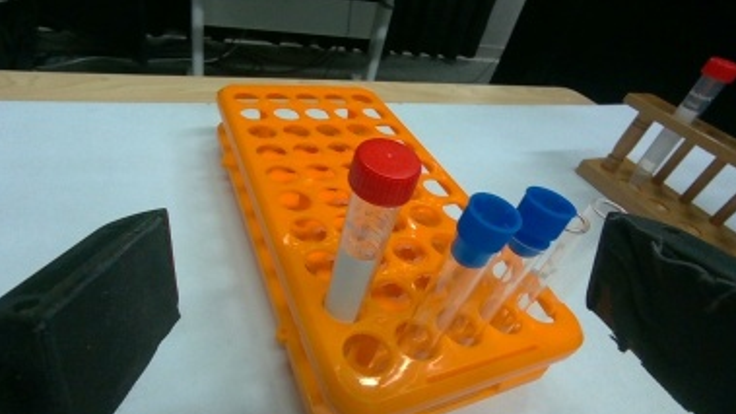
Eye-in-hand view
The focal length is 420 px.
From the lens, the wooden rack near (x=651, y=201) is about 14.7 inches away.
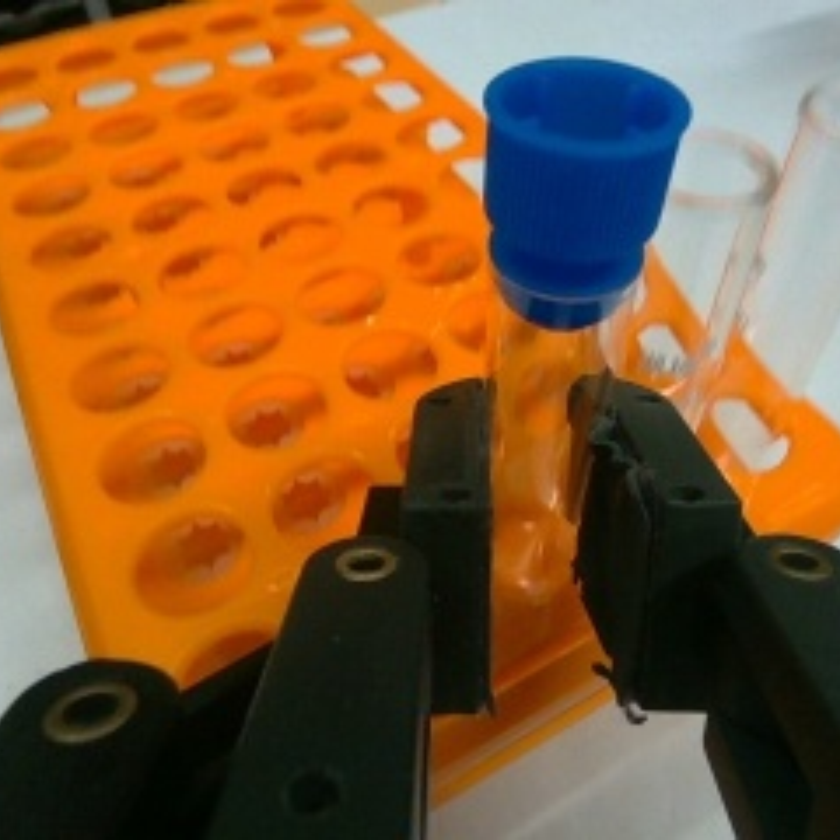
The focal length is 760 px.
From the lens, the glossy orange plastic rack is about 7.7 inches away.
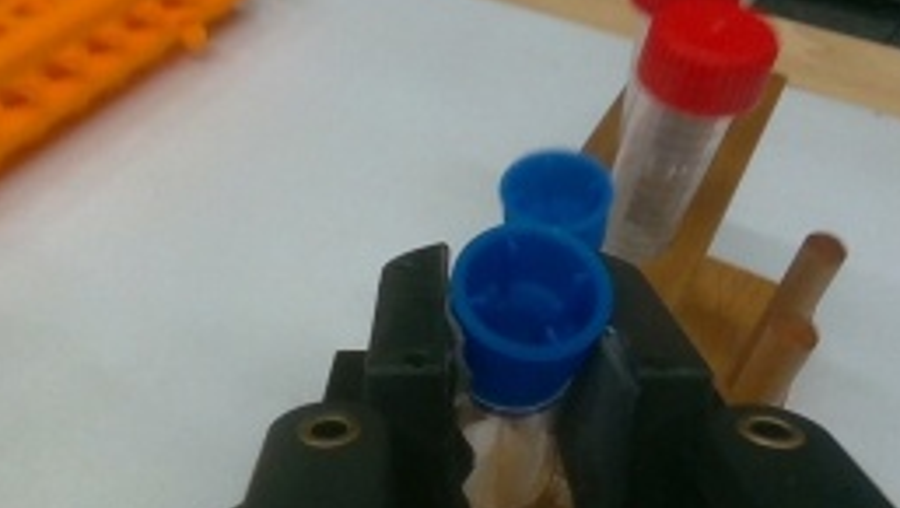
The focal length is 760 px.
From the lens, the blue cap near (x=530, y=282) is about 3.4 inches away.
